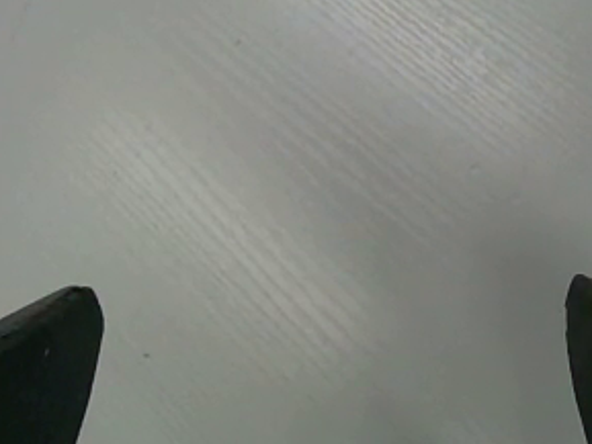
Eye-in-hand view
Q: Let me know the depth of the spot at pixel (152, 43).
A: approximately 315 millimetres
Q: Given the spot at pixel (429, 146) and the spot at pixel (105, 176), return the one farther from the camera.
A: the spot at pixel (105, 176)
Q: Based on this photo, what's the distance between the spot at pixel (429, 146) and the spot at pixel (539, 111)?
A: approximately 38 millimetres
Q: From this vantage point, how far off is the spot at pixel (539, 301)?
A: approximately 256 millimetres
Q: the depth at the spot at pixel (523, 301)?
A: approximately 258 millimetres
